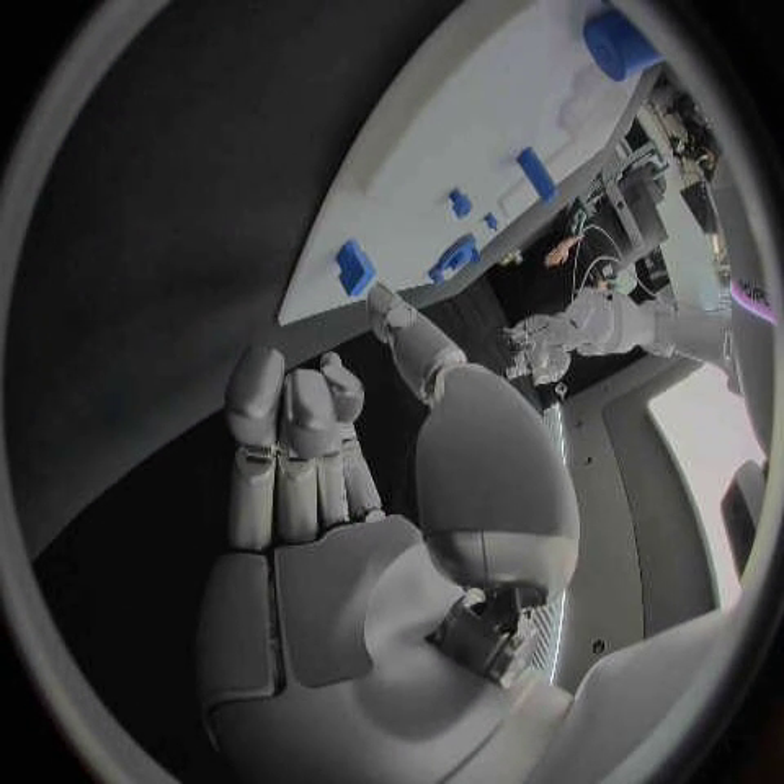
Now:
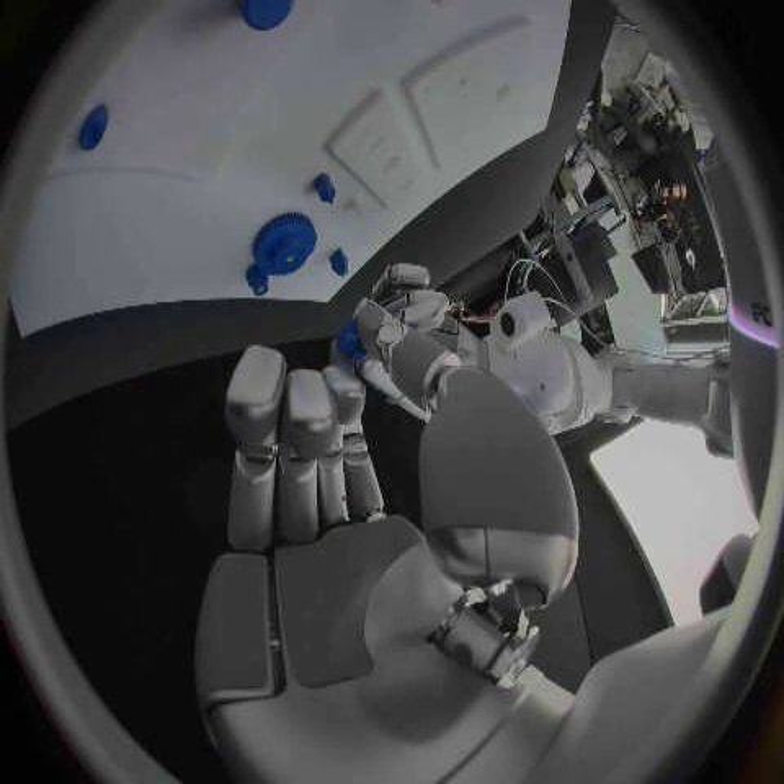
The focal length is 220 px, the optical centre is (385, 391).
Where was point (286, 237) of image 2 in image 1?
[465, 249]
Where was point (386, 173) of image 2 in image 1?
[517, 206]
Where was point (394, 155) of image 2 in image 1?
[524, 197]
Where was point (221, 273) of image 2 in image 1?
[418, 271]
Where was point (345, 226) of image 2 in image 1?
[483, 233]
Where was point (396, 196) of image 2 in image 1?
[514, 213]
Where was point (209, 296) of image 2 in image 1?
[403, 286]
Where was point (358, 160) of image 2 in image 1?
[509, 205]
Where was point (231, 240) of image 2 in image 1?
[436, 252]
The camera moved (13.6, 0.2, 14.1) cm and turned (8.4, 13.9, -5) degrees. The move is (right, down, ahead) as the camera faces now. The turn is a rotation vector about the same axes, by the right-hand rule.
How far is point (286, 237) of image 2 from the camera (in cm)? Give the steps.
Match in image 1: (465, 249)
Lens distortion: too large to triangulate
Depth by eye ≈ 16.1 cm
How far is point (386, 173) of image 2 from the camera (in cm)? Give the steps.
Match in image 1: (517, 206)
Lens distortion: too large to triangulate
Depth by eye ≈ 16.3 cm
